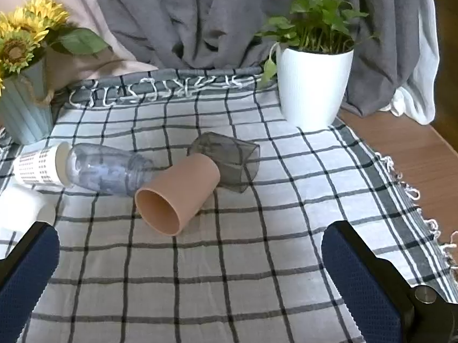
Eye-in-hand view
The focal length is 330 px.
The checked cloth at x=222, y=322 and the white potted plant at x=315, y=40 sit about 45.5 cm from each other.
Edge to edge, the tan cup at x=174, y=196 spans 6.7 cm.
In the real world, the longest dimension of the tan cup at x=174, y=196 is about 11.9 cm.
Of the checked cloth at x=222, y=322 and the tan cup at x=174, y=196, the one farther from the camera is the tan cup.
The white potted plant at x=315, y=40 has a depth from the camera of 52.7 cm.
